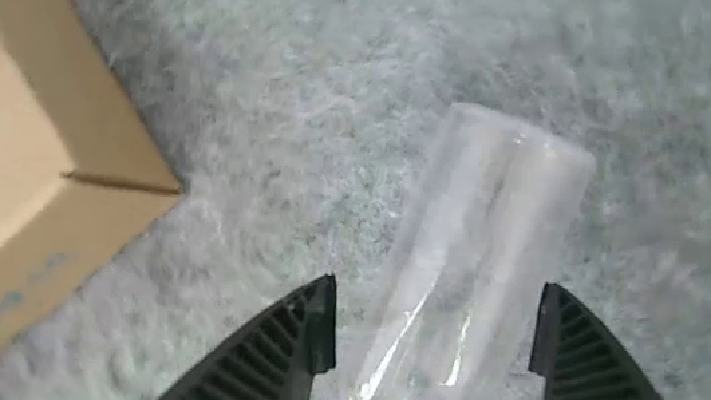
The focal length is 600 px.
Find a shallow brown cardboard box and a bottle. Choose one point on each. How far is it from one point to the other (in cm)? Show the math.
Shallow brown cardboard box: at (62, 173), depth ≈ 17.1 cm
Bottle: at (494, 206), depth ≈ 18.3 cm
Gap in the image plane ≈ 12.4 cm
Depth gap = 18.3 - 17.1 = 1.2 cm
Total distance = sqrt(gap in the image plane^2 + depth gap^2) = sqrt(12.4^2 + 1.2^2) = 12.5 cm
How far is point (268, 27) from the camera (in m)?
0.221
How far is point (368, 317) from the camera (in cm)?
19.7
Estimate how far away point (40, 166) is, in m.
0.173
